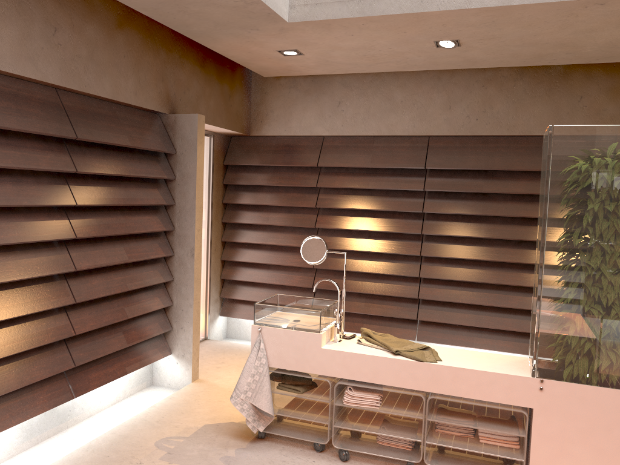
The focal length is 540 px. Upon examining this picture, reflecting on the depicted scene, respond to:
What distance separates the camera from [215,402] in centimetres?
368

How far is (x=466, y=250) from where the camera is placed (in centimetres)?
458

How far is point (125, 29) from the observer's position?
137 inches

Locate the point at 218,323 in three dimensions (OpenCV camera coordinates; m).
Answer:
(-0.92, 0.91, 5.41)

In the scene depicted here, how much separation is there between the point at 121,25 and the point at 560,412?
133 inches

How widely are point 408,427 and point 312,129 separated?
297cm

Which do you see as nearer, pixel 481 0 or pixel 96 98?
pixel 481 0

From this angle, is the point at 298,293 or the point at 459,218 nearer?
the point at 459,218

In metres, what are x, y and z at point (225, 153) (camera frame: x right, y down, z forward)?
(-0.84, -0.78, 5.33)

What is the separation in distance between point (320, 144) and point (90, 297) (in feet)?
8.58

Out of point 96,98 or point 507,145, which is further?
point 507,145

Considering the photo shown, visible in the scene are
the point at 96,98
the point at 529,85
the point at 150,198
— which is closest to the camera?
the point at 96,98

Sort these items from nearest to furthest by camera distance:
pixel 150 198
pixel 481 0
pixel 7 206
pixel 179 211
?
1. pixel 7 206
2. pixel 481 0
3. pixel 150 198
4. pixel 179 211

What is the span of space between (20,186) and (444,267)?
3312 mm

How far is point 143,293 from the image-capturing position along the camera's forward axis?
12.5 ft

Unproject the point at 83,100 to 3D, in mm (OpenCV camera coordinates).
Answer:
(-1376, -801, 3268)

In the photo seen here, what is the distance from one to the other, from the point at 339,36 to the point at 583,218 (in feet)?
6.43

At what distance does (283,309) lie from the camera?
302cm

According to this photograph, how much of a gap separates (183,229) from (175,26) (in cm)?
141

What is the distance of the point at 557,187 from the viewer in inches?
98.5

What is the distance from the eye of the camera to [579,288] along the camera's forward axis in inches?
98.2

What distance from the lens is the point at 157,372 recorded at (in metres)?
4.14

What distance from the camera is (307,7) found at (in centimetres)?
327
